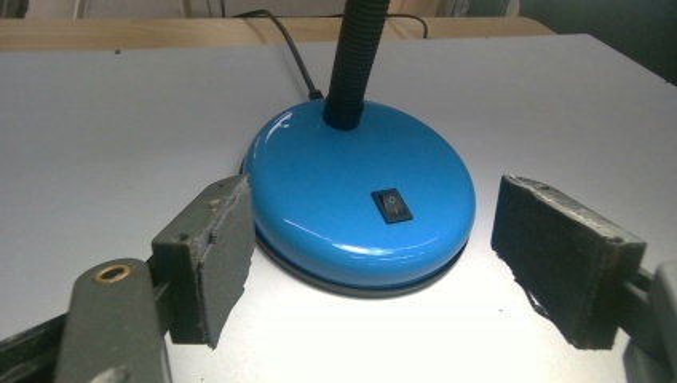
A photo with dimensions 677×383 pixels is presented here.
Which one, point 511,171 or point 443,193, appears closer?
point 443,193

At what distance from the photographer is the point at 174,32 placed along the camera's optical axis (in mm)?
347

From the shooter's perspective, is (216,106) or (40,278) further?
(216,106)

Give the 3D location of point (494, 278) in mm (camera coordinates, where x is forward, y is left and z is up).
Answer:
(193, -87, -48)

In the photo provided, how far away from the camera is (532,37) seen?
0.46 m

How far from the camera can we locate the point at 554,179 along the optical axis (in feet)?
0.87

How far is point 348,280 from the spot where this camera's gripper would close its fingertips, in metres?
0.07

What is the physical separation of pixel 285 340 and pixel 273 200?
0.07 meters

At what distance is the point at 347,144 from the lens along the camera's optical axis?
20.9cm

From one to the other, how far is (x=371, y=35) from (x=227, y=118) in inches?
4.71

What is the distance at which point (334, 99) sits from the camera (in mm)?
208

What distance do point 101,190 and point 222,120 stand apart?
89 millimetres

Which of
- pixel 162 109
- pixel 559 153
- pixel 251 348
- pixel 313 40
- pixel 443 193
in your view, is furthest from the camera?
pixel 313 40

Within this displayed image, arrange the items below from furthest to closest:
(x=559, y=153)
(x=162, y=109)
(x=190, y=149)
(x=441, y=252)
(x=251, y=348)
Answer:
(x=559, y=153)
(x=162, y=109)
(x=190, y=149)
(x=441, y=252)
(x=251, y=348)

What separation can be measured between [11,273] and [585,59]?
579 millimetres

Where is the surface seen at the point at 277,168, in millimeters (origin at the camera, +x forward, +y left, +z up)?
(188, 33, 13)

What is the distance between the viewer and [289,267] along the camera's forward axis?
17.2 centimetres

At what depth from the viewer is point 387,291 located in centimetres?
17.3

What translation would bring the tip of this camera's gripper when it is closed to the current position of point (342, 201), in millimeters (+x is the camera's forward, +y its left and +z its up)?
(68, 8, -3)

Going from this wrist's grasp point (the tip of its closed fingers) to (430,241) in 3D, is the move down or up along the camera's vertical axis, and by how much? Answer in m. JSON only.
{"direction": "down", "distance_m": 0.023}

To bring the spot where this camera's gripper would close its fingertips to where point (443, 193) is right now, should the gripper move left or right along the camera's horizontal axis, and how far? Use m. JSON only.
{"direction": "right", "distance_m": 0.049}

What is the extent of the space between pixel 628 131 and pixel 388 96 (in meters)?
0.24

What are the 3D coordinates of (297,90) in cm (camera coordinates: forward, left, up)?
(28.4, 3.4, 8.3)

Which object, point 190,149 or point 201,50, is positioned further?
point 201,50

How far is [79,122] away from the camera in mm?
219

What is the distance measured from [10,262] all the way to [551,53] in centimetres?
54.1

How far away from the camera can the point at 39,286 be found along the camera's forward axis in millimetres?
149
